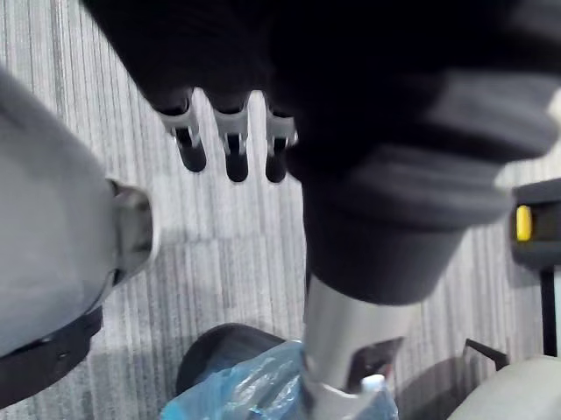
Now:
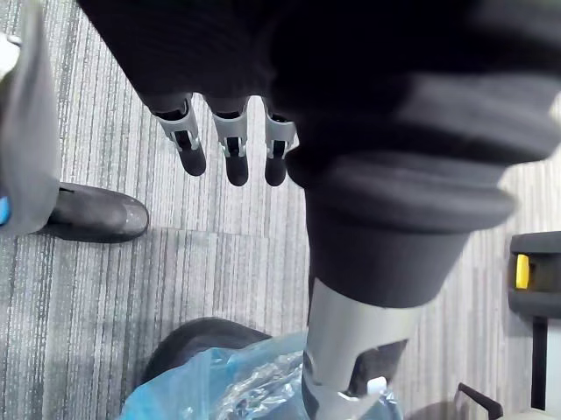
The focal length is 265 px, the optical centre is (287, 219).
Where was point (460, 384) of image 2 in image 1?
[467, 340]
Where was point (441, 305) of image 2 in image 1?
hidden
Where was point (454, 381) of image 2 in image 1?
[461, 338]
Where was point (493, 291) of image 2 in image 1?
[493, 248]
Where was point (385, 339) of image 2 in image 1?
on the gripper
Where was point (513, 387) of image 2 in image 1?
[523, 334]
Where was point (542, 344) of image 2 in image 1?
[550, 291]
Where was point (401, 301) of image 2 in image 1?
on the gripper
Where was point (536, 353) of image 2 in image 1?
[545, 299]
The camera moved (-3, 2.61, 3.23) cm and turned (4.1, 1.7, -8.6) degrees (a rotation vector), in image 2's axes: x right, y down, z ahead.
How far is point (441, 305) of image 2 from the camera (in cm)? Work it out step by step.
Same point in image 1: hidden, so can't triangulate
Estimated depth ~ 67.1 cm
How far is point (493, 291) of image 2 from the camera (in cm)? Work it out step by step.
Same point in image 1: (493, 248)
Lens distortion: small
With the camera's turn undone = (493, 248) rotated by (-4.1, -1.7, 8.6) degrees = (476, 296)
Disparity in x = 476 - 493 = -17 px
Pixels from centre = 476 - 287 = 189 px
Depth = (focal length * move right - pixels from centre * move ahead) / disparity = (265 * (-3) - 189 * 3.23) / (-17) = (-795 - 610.47) / (-17) = -1405.47 / (-17) = 82.7 cm
